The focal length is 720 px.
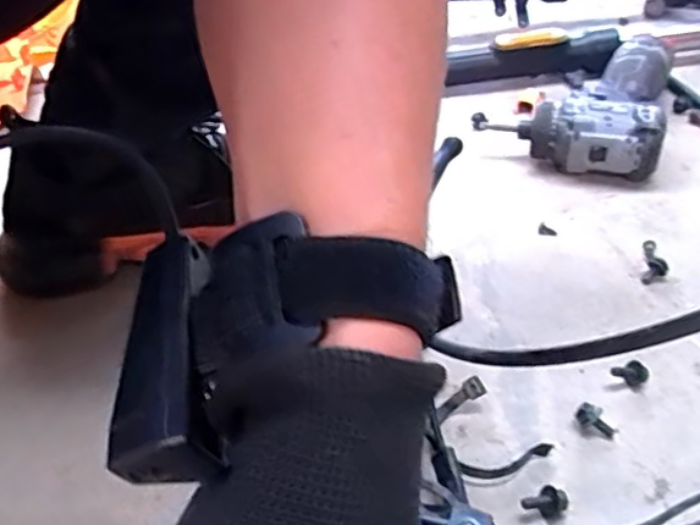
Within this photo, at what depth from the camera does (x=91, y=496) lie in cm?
37.3

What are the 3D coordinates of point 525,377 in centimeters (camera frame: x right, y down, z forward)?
(10.5, 6.9, 43.2)

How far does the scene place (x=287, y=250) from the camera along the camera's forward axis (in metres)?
0.17

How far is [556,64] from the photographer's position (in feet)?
2.49

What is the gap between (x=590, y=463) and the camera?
0.38 meters

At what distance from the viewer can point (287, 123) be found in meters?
0.19

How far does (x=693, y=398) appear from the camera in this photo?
0.41 m

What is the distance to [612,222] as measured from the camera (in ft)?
1.82

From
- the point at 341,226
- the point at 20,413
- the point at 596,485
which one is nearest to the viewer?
the point at 341,226

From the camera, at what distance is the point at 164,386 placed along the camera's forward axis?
0.656 feet

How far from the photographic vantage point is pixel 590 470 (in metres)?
0.37

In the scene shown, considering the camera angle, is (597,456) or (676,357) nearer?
(597,456)

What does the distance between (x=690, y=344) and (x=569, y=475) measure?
13.5cm

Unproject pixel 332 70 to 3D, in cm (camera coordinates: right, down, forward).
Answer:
(-0.4, -5.0, 18.9)

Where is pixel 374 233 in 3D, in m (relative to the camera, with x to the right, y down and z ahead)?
(0.006, -0.007, 0.179)

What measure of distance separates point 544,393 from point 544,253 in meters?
0.14

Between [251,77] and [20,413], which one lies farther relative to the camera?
[20,413]

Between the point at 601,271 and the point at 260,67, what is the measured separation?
0.37 meters

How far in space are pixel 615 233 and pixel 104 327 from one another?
0.37 metres

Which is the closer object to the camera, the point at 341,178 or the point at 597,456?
the point at 341,178

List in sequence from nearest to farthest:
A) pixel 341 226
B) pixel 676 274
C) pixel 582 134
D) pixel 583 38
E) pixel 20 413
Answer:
pixel 341 226 < pixel 20 413 < pixel 676 274 < pixel 582 134 < pixel 583 38

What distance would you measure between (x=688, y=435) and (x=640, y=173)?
0.899 ft

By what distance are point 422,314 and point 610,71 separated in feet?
1.90
